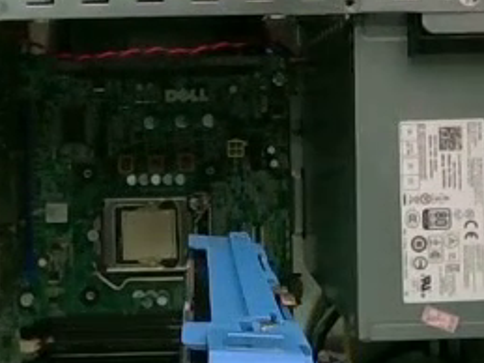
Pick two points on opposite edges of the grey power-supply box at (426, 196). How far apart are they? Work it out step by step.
Physical size ≈ 11.9 cm
Endpoints: (424, 54), (428, 335)
Size in pixels = √((428 - 424)² + (335 - 54)²) = 281 px
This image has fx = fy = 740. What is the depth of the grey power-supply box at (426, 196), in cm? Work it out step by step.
Distance from the camera = focal length × physical size / size in pixels = 740 × 11.9 / 281 = 31.3 cm
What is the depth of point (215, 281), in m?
0.204
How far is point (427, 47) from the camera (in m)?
0.311
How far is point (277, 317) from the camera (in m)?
0.171
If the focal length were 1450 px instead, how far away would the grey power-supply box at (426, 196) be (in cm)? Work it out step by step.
Distance from the camera = focal length × physical size / size in pixels = 1450 × 11.9 / 281 = 61.4 cm
